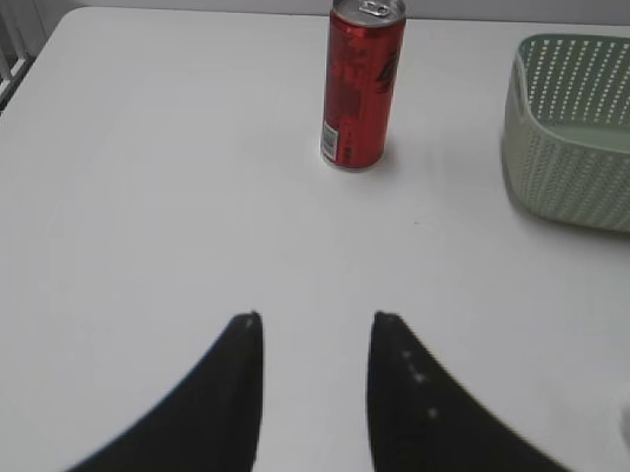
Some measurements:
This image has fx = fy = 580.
<question>how far between the point at (464, 178) and the point at (216, 179)
[cm]</question>
<answer>22.2</answer>
<question>Guess how far the point at (464, 178) is from the lens. [cm]</question>
<answer>51.6</answer>
<question>Distance, the point at (224, 139) to the point at (31, 444)? [cm]</question>
<answer>30.1</answer>
<question>is the point at (451, 411) further away than 14 centimeters from cam
Write 1 for yes and 0 for no.</question>
<answer>0</answer>
